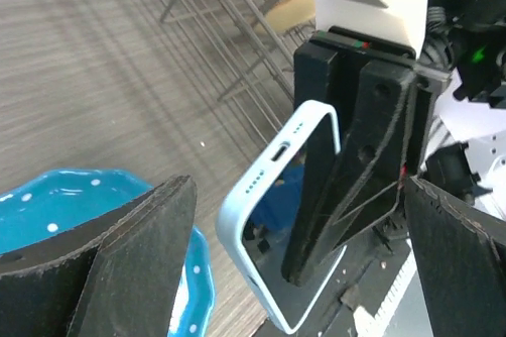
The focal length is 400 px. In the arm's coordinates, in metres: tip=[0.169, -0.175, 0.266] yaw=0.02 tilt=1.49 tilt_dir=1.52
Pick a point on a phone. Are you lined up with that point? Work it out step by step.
Phone: at (265, 186)
Going straight down, the gripper lands at: (96, 297)
Error right in the picture ≈ -0.010 m, after correcting for the viewing angle (in raw pixels, the point is right of the landing spot)
Error up in the picture ≈ -0.002 m
Picture right, in the arm's axes = (cos(yaw), sin(yaw)) = (cos(0.02), sin(0.02)) = (1.000, 0.020)
Picture up, in the arm's axes = (-sin(yaw), cos(yaw)) = (-0.020, 1.000)
Move = error right · picture right + error up · picture up = -0.010 · (1.000, 0.020) + (-0.002) · (-0.020, 1.000) = (-0.010, -0.002) m
New position = tip + move = (0.169, -0.175) + (-0.010, -0.002) = (0.159, -0.177) m
Length of the move = √((-0.010)² + (-0.002)²) = 0.010 m
Lined up (within 0.02 m)? 0.010 < 0.02, so yes
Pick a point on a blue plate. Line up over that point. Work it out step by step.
Blue plate: at (59, 201)
Going straight down, the gripper lands at: (96, 297)
Error right in the picture ≈ -0.050 m
Error up in the picture ≈ 0.065 m
Picture right, in the arm's axes = (cos(yaw), sin(yaw)) = (cos(0.02), sin(0.02)) = (1.000, 0.020)
Picture up, in the arm's axes = (-sin(yaw), cos(yaw)) = (-0.020, 1.000)
Move = error right · picture right + error up · picture up = -0.050 · (1.000, 0.020) + 0.065 · (-0.020, 1.000) = (-0.051, 0.064) m
New position = tip + move = (0.169, -0.175) + (-0.051, 0.064) = (0.118, -0.111) m
Length of the move = √((-0.051)² + 0.064²) = 0.082 m
Lined up before the move (within 0.02 m)? 0.082 ≥ 0.02, so no
